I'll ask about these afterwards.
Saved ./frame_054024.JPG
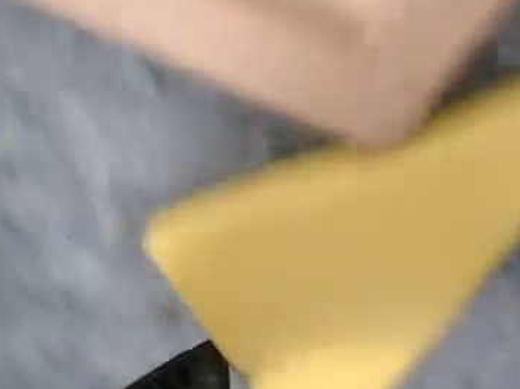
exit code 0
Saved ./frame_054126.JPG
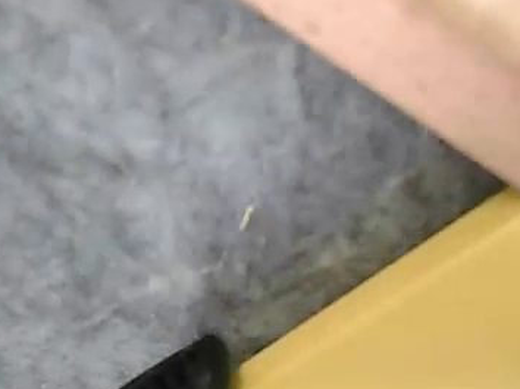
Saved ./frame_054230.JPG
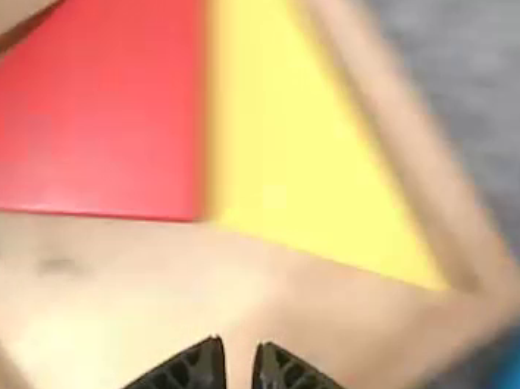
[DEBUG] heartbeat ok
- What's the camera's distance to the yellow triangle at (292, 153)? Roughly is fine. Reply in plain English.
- Estimated at 0.15 m.
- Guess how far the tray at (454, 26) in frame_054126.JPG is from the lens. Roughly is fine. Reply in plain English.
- I'd estimate 0.08 m.
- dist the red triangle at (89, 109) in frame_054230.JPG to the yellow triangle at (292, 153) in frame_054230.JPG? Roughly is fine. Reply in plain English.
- 0.04 m
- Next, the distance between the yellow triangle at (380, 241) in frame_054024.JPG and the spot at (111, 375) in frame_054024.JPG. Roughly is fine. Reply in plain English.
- Straight line: 0.06 m.
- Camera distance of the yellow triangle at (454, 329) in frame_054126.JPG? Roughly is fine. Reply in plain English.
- Estimated at 0.10 m.
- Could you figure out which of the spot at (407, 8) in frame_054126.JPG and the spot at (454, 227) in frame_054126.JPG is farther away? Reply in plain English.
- The spot at (454, 227) in frame_054126.JPG.
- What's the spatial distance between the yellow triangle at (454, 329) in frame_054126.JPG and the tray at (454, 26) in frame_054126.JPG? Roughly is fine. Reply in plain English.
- Roughly 0.05 m in a straight line.
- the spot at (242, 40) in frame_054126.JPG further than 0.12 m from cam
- No
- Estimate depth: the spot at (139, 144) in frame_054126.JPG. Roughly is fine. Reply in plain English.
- 0.09 m.
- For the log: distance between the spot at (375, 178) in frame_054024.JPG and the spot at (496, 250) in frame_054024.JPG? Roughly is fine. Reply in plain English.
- ~0.02 m
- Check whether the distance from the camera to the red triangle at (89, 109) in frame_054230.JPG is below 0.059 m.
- No
